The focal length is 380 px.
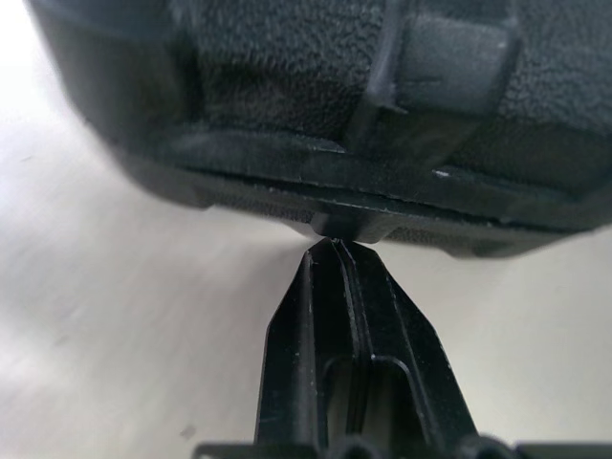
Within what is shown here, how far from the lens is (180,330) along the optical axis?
96 mm

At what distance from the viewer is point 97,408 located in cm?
9.2

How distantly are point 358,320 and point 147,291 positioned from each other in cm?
5.8

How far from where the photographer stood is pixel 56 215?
92 millimetres

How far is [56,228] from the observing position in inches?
3.62

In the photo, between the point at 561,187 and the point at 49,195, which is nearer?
the point at 561,187

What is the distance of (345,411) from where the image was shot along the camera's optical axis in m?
0.063

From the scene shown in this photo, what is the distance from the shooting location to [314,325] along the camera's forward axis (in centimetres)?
6.3

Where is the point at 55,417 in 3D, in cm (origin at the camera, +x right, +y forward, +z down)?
(-6.1, 9.0, 4.5)

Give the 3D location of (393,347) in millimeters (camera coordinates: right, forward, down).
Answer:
(14, 60, 19)

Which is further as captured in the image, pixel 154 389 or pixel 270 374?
pixel 154 389

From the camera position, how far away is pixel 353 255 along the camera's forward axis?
80 mm

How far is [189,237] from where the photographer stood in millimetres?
98

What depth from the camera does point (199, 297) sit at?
3.82 inches

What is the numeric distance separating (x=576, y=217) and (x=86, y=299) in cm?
10.5

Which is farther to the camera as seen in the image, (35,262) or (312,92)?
(35,262)

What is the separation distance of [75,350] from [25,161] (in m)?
0.048

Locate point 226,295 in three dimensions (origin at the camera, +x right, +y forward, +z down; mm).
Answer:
(-21, 98, 17)

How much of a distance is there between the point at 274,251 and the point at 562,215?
65 mm

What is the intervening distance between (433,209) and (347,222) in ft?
0.049
